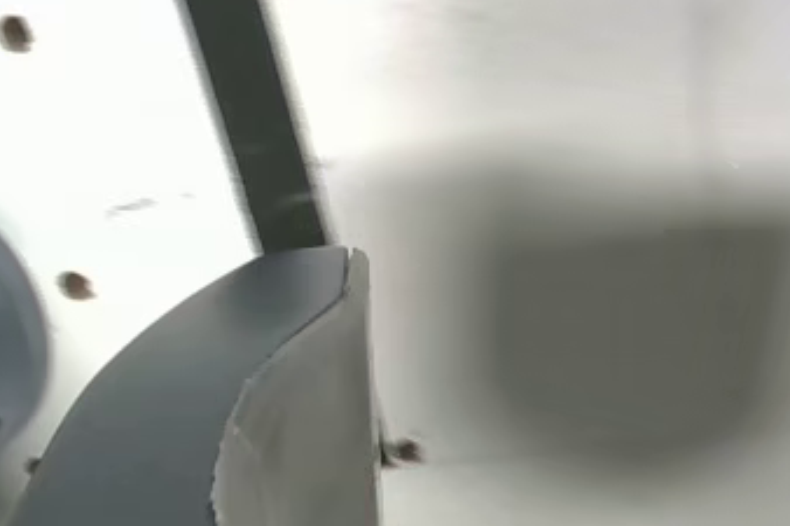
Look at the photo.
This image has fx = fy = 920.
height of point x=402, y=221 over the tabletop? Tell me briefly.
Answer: Measured up from the tabletop, point x=402, y=221 is at 0mm.
